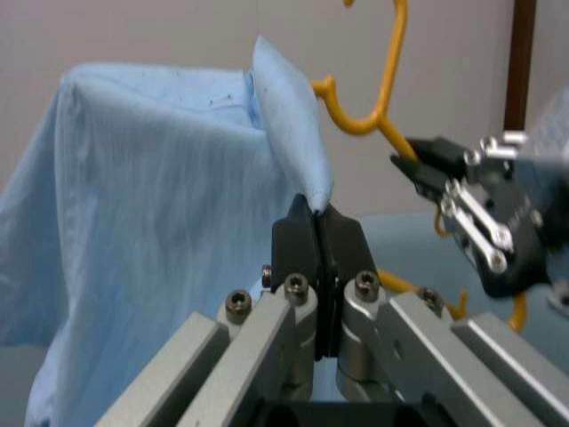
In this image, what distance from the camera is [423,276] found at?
80.9 cm

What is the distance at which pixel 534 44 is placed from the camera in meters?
0.861

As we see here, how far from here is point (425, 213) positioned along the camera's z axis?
2.702 feet

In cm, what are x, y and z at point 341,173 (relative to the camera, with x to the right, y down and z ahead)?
(16.4, -8.4, 78.9)

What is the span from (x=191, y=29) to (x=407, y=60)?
571 mm

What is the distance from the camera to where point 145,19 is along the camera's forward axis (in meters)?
0.670

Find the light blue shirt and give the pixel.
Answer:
[151,196]

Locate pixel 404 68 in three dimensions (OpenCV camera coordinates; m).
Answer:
(0.337, -0.300, 0.787)

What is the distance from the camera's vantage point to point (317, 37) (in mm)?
744

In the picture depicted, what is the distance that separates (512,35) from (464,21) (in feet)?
0.526

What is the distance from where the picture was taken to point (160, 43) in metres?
0.680

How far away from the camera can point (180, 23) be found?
26.96 inches

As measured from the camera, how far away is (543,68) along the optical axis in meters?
0.875

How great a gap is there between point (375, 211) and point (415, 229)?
0.397 feet

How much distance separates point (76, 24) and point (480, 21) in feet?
3.443
